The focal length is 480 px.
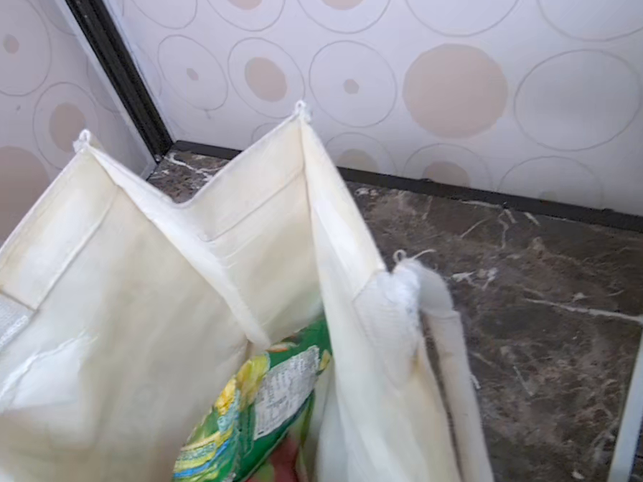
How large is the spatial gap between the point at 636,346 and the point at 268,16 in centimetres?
46.7

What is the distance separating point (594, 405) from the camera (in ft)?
1.35

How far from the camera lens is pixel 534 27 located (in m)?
0.45

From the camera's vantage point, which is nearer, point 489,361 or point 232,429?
point 232,429

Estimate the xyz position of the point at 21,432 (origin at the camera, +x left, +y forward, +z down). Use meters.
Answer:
(0.171, 0.254, 0.102)

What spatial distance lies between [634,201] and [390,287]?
0.46 m

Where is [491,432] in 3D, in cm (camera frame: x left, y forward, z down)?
(-14.1, 40.9, 15.2)

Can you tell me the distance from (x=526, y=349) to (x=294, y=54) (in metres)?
0.38

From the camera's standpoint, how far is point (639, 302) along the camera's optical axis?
0.46 metres

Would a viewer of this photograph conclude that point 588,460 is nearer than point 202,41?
Yes

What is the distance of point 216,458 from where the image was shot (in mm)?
302

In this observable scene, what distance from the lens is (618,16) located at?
16.46 inches

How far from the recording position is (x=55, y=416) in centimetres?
27.1

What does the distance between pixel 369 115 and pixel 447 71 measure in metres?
0.10

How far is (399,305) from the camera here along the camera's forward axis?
0.17 m

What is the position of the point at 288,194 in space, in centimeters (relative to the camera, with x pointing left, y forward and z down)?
(1.6, 22.2, -1.9)

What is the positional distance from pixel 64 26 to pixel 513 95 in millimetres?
527

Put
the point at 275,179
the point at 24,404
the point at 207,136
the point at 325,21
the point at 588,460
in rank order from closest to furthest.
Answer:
the point at 275,179 < the point at 24,404 < the point at 588,460 < the point at 325,21 < the point at 207,136

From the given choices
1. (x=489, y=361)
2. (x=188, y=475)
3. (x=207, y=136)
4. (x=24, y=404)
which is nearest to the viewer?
(x=24, y=404)

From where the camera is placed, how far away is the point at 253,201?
0.22 m

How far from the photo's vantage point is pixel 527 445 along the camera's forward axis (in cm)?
40.0

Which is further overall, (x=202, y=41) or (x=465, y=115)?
(x=202, y=41)

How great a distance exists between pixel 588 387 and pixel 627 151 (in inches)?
8.81
